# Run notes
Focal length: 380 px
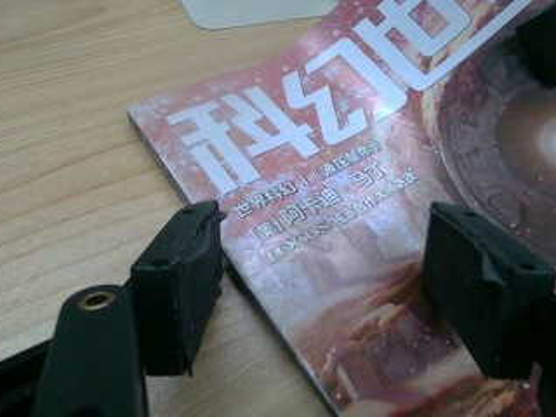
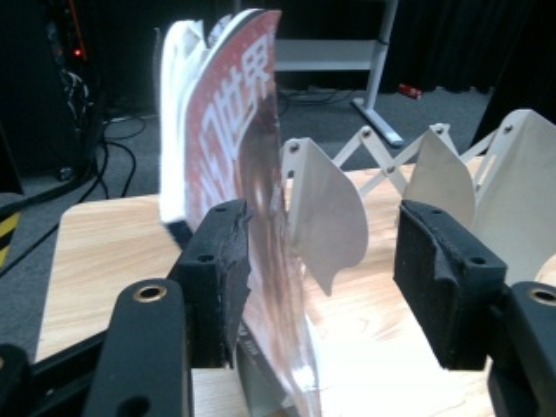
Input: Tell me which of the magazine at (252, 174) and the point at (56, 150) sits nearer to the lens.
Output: magazine at (252, 174)
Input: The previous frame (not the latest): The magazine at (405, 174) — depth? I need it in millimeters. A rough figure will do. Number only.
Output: 116
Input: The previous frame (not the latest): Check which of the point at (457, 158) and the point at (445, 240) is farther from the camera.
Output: point at (457, 158)
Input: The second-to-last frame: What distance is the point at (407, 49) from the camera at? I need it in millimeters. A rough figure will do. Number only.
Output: 148
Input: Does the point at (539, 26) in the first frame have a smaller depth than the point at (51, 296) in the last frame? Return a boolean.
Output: true
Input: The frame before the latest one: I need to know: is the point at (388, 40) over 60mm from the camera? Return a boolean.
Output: true
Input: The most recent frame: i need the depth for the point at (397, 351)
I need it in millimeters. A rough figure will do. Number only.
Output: 346
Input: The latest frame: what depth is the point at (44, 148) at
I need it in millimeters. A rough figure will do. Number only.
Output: 1376
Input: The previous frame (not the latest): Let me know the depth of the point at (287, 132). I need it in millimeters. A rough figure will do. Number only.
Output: 135
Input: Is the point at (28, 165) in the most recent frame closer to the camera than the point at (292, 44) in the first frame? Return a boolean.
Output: false
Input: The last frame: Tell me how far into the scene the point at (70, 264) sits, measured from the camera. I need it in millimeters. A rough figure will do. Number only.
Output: 391
